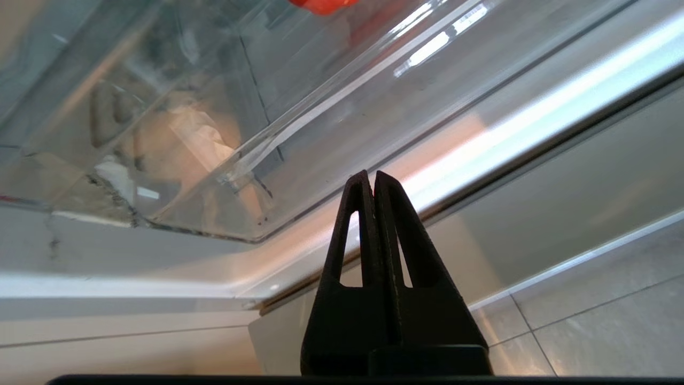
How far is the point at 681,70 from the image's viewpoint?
191mm

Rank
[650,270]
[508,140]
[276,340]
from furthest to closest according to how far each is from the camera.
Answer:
[650,270] > [276,340] > [508,140]

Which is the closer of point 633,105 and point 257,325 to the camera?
point 633,105

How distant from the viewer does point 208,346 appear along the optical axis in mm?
401

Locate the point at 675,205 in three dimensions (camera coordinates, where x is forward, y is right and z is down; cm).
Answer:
(18.2, 18.0, 0.8)

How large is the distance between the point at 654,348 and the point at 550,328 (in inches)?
7.55

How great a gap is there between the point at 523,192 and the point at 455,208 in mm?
42

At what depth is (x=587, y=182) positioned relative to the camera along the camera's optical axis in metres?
0.20

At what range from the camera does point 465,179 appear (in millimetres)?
225

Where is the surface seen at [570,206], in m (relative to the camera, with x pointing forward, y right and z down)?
(0.202, 0.137, 0.009)

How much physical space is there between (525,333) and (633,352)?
0.21 metres

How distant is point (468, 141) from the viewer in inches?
7.43

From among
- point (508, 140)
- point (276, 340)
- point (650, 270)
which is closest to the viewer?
point (508, 140)

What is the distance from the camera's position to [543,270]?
0.665 feet

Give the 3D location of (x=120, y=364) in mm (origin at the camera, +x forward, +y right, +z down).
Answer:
(349, -223, 177)

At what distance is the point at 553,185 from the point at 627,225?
42 millimetres

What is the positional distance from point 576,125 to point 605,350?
32.74 inches

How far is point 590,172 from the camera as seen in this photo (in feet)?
0.66

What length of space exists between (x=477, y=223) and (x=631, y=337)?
831 millimetres

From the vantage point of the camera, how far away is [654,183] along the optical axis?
0.611ft

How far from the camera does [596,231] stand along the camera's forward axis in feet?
0.64
